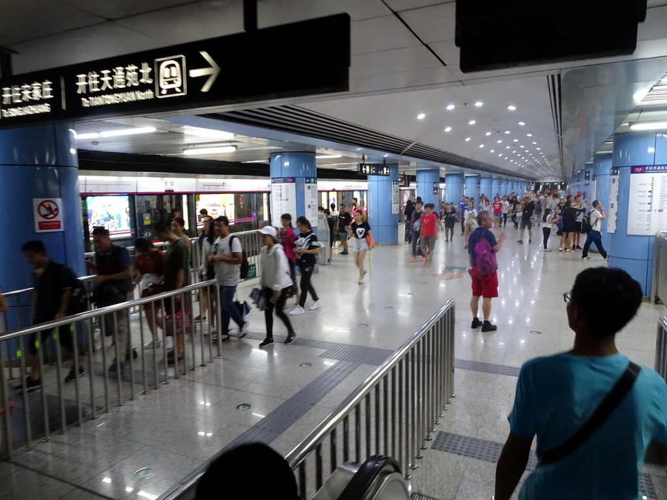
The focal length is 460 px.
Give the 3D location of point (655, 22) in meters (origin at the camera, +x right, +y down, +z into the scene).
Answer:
(2.50, -1.76, 3.59)

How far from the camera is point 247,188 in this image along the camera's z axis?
17891 millimetres

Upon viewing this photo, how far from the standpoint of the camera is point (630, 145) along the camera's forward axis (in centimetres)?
873

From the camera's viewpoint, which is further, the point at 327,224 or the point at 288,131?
the point at 327,224

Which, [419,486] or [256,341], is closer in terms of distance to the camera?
[419,486]

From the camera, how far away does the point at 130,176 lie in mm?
12922

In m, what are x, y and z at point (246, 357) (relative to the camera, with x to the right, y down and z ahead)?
(-1.11, 1.37, 5.93)

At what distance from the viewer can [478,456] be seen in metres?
3.54

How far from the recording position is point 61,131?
18.5 ft

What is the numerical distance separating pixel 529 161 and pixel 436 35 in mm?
25718

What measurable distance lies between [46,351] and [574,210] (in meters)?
13.9

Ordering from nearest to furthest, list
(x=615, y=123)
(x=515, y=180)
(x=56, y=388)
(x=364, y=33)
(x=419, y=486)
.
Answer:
(x=419, y=486) → (x=364, y=33) → (x=56, y=388) → (x=615, y=123) → (x=515, y=180)

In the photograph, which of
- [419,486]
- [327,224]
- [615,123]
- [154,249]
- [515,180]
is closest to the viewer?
[419,486]

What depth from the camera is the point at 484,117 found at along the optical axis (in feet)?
37.1

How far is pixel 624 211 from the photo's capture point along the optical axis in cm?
890

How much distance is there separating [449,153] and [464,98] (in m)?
9.12

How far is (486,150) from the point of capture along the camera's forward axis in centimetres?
1941

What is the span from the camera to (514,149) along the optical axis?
64.5 ft

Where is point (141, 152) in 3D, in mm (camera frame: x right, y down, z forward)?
(-5894, -3002, 14195)

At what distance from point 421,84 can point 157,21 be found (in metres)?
3.43

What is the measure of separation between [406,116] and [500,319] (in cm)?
507

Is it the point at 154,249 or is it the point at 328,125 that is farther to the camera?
the point at 328,125

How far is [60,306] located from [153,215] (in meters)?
9.39
